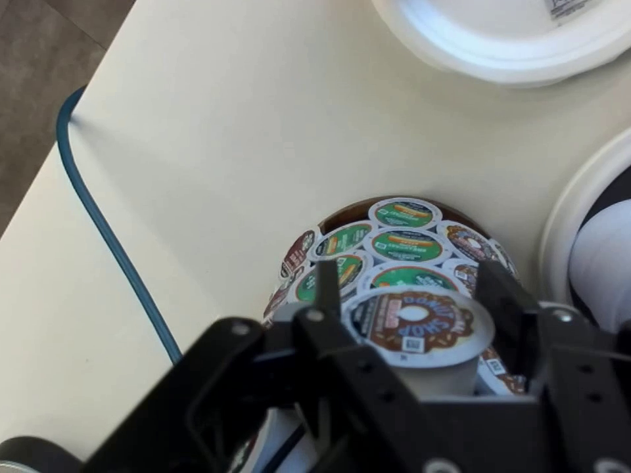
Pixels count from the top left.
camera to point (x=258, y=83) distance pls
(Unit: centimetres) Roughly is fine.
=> 37 cm.
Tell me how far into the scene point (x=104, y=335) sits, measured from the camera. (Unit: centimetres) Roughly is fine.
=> 47 cm.
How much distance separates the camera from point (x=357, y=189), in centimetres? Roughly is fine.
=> 39 cm.
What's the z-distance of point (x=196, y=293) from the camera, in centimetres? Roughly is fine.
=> 44 cm.
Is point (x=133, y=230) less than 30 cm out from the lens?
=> No.
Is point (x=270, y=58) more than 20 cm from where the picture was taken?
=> Yes.
